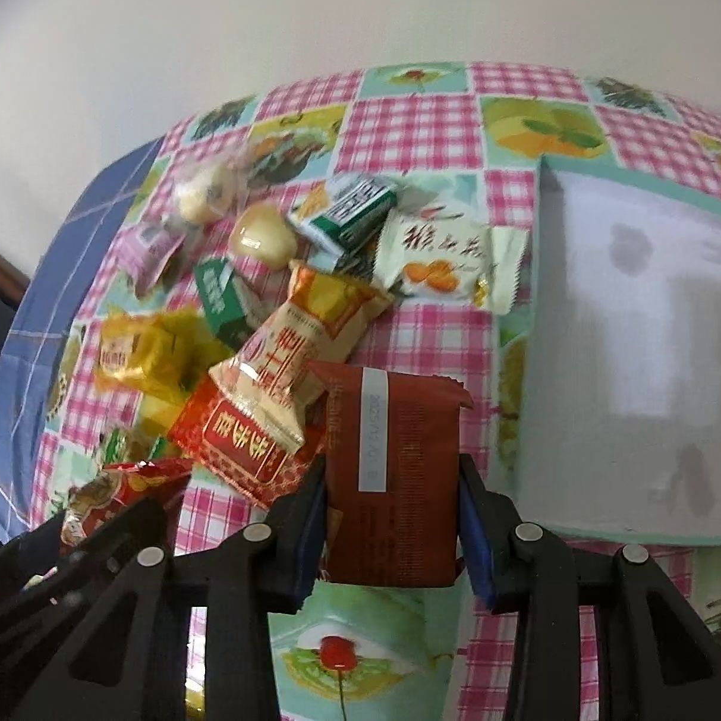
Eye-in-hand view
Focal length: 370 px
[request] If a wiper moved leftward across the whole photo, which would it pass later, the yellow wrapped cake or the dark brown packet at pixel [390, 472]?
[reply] the yellow wrapped cake
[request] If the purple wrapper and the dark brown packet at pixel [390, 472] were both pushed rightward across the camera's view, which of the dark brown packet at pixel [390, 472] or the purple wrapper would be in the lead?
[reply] the dark brown packet
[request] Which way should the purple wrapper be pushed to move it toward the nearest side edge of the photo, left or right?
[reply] left
